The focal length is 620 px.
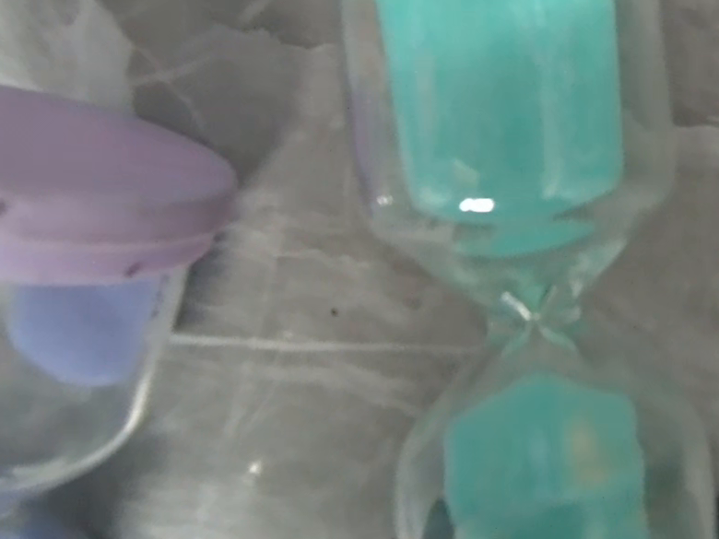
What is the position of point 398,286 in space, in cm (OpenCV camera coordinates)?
(0.7, 0.2, 10.1)

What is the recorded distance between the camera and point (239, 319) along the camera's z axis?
0.11 m

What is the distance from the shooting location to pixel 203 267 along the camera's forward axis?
0.368 ft

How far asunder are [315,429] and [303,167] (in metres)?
0.04

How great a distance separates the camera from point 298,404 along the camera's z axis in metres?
0.11

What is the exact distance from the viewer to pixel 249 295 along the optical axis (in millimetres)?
110

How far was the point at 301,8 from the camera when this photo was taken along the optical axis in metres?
0.10

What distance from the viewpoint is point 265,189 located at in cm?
10.6

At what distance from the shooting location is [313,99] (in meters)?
0.10

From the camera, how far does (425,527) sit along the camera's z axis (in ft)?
0.26

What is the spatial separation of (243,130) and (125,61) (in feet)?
0.07

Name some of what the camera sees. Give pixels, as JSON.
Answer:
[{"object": "teal hourglass", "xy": [501, 140]}]

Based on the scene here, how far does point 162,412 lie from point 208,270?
24 mm

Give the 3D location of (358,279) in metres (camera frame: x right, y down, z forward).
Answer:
(0.001, 0.001, 0.103)

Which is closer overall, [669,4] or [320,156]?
[669,4]

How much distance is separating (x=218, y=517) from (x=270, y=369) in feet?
0.09

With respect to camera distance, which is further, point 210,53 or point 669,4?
point 210,53
